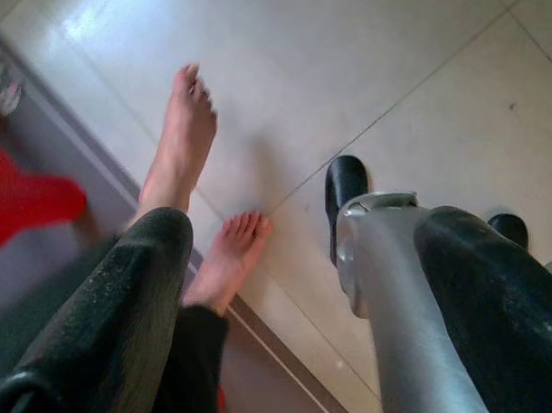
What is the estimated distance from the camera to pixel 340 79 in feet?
1.97

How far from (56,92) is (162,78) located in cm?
21.8

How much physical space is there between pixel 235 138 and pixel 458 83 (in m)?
0.38

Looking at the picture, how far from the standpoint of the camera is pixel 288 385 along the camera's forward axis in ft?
2.23

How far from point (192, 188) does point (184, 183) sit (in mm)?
18

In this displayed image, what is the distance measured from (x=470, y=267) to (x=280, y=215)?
57.2 cm

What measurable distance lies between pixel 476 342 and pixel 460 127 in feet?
1.96

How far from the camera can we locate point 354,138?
608mm

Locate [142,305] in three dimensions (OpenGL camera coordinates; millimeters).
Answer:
(-24, -18, -65)

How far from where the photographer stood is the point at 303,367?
0.68m

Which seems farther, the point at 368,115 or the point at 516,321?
the point at 368,115

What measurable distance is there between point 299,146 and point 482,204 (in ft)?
1.05

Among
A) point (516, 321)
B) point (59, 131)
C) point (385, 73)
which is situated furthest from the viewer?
point (59, 131)

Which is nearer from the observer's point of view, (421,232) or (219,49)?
(421,232)

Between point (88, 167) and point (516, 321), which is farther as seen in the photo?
point (88, 167)

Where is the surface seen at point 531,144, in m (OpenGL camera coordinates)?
(0.418, 0.102, -0.579)

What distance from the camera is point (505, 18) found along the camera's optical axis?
0.57 metres

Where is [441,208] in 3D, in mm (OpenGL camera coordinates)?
(44, -1, -96)

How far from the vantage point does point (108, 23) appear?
64.8 centimetres

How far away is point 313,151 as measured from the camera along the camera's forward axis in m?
0.62

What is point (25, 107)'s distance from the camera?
0.70 meters

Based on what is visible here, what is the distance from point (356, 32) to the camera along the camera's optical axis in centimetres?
59.0

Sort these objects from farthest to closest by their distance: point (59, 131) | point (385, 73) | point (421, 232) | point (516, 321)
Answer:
1. point (59, 131)
2. point (385, 73)
3. point (421, 232)
4. point (516, 321)
